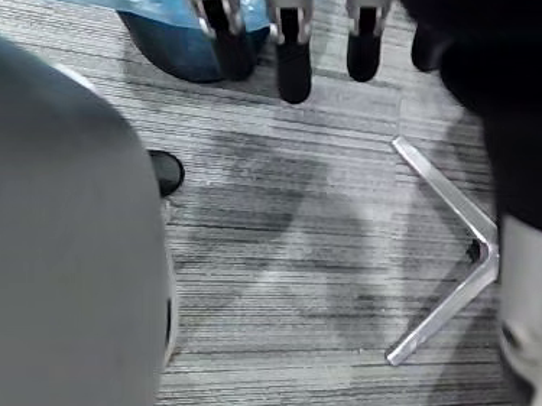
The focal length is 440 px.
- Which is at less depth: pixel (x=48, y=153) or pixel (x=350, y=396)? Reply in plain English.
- That would be pixel (x=48, y=153).
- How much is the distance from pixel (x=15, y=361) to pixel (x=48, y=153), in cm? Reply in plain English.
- Best guess: 4.9cm.
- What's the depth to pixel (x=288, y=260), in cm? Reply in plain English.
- 59.3cm, roughly.
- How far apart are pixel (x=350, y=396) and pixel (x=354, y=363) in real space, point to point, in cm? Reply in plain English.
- Around 4.4cm, point to point.
